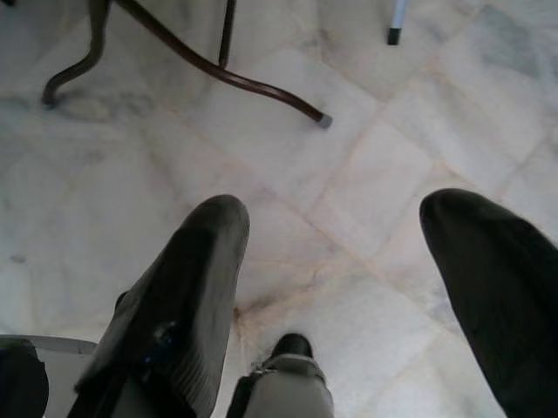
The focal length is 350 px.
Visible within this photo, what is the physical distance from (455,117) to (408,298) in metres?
0.369

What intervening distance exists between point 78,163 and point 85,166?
0.024 metres

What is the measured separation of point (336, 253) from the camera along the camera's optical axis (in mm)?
645

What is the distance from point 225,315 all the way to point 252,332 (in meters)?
0.583

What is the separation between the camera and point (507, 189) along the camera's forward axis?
65.1 centimetres

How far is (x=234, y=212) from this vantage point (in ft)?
0.304

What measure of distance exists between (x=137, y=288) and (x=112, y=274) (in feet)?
2.286

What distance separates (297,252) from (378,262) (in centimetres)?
14.7

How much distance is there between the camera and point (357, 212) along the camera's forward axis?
66.2 centimetres

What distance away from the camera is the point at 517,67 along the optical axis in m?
0.733

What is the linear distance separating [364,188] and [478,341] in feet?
2.003

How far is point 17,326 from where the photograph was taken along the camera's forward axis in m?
0.667

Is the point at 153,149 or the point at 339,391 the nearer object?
the point at 339,391

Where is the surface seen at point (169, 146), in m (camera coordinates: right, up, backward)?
(-0.240, 0.127, -0.766)

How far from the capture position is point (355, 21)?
78.7cm

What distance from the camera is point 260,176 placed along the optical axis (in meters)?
0.697

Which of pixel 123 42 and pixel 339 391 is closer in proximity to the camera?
pixel 339 391

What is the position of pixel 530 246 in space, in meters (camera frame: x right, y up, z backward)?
(0.046, -0.008, -0.065)

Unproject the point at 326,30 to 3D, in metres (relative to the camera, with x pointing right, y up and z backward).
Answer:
(0.104, 0.390, -0.787)

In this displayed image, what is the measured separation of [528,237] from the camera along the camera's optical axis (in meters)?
0.067
